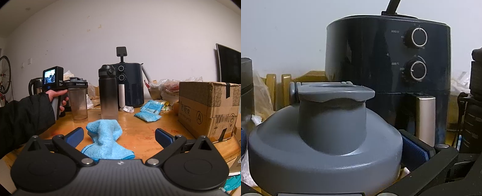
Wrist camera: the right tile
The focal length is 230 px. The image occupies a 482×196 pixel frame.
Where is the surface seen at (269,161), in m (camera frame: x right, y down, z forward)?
(-0.039, 0.028, 0.092)

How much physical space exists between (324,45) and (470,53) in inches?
26.25

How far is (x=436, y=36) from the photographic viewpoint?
1.348 ft

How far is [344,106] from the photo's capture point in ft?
0.315

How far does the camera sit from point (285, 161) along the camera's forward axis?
0.091 meters

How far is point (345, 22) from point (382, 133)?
312mm

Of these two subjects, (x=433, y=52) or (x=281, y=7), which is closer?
(x=433, y=52)

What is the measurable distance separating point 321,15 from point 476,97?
26.83 inches

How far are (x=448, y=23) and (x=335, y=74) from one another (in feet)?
2.257

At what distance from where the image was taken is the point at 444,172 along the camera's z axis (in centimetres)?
9.0

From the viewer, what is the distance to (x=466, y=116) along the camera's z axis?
0.174 m

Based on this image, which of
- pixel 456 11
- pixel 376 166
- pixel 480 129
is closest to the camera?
pixel 376 166

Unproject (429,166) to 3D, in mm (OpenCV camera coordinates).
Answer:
(29, 28, 89)

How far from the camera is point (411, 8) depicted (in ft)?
2.752

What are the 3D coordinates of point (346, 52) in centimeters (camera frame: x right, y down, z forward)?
(-2.6, -8.1, 40.5)

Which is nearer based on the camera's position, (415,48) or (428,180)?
(428,180)

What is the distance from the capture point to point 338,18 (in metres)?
0.763

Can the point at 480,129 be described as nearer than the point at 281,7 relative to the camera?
Yes

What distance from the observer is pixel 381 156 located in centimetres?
10.7

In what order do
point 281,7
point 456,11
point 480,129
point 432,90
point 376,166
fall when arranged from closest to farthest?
point 376,166 < point 480,129 < point 432,90 < point 281,7 < point 456,11

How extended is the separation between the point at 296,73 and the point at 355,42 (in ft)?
1.383

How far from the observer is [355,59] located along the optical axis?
1.294 feet

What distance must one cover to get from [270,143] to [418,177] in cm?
6.7
